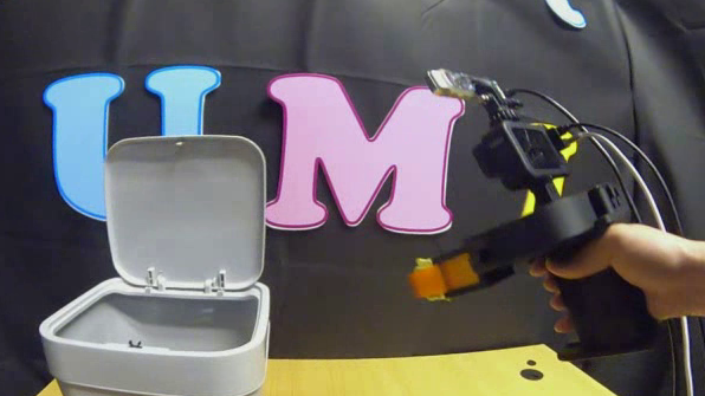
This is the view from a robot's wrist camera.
**How far does the surface at (396, 388) lie from the point of view of this shot, in m? No need to be exact. Just the number.**
0.64

**How far apart are the surface at (396, 388) and the surface at (278, 201) in real space, point to point, in m? No need to be exact. Just the number.**
0.46

**Compute the depth of the surface at (426, 244) in camera coordinates. Give it in m. No need to be exact. Just the number.**
0.72

**Checking: how far is the surface at (448, 189) from my camera right now, in m? No need to be exact. Just the number.**
0.71

**What's the depth of the surface at (456, 64) in this frame, in m? No need to be exact. Just the number.**
0.69

**what is distance of the surface at (584, 69) to the camera
Give it in m. No need to be exact. Just the number.**
0.74

**how far away is the surface at (278, 201) from the camera in this shot
Give it in m. No need to be exact. Just the number.**
0.66

**What's the depth of the surface at (530, 116) in this frame, in m? No need to be exact. Just the number.**
0.73

